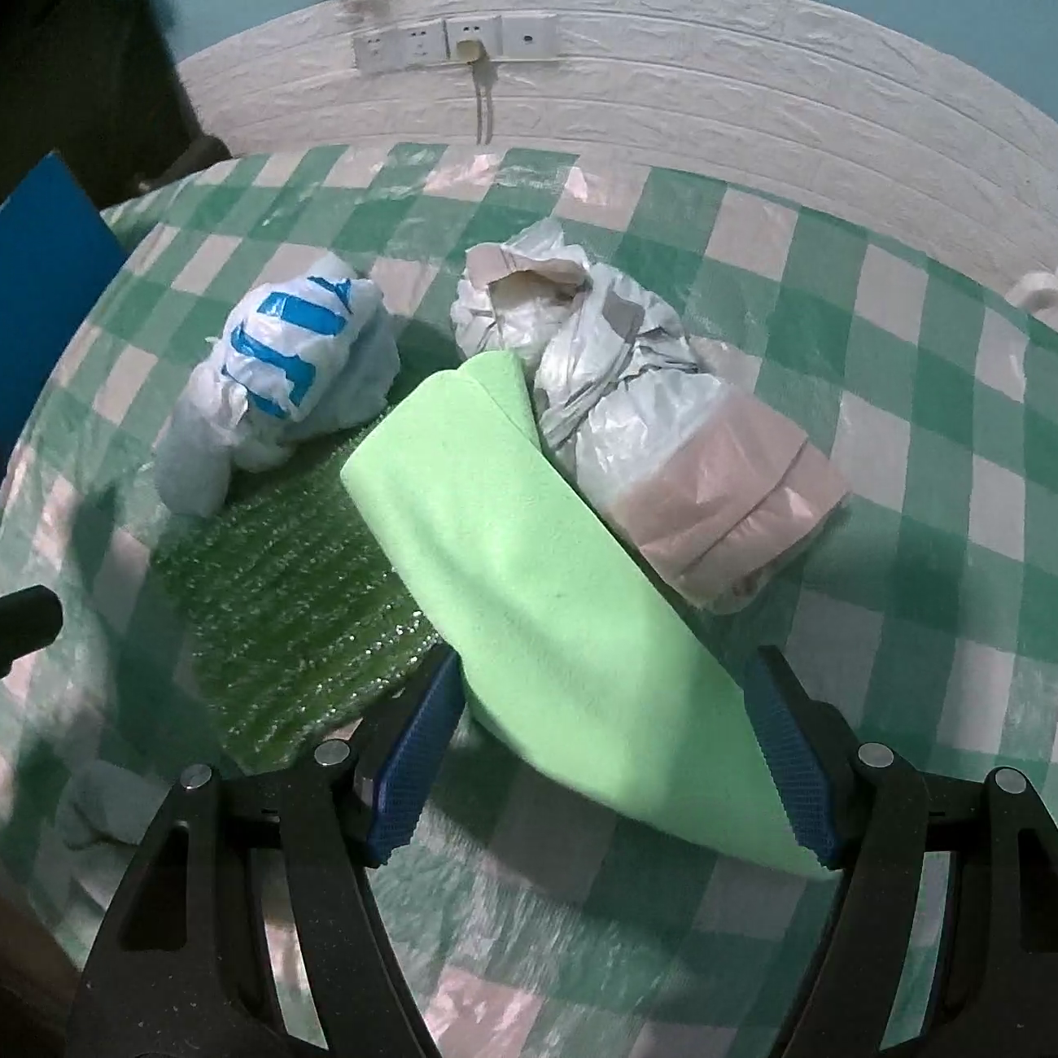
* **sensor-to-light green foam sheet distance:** 4.1 inches
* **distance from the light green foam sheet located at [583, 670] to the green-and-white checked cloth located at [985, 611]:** 5.4 inches
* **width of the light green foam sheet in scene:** 1.9 inches
